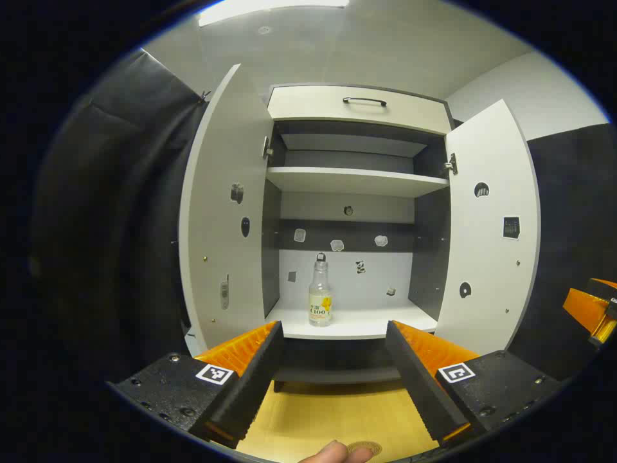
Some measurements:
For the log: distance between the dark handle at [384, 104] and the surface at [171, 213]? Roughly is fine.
83 centimeters

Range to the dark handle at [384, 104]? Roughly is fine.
41 centimeters

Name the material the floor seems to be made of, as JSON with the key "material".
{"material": "wood"}

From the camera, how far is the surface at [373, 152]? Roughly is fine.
67 centimeters

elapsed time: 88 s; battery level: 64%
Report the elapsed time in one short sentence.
The elapsed time is 88 seconds.

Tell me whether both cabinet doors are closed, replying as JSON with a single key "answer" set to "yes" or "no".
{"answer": "no"}

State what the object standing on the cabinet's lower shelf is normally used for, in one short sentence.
It is normally used for holding a drink.

